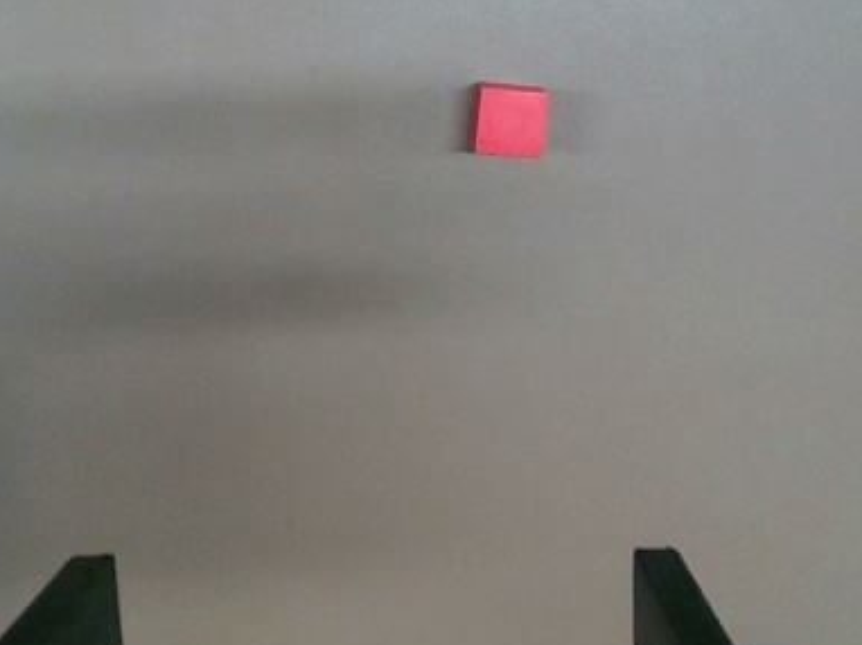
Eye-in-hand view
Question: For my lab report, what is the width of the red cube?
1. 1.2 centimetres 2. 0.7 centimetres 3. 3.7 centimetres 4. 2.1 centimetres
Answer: 3

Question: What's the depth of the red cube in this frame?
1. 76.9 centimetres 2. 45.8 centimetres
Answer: 2

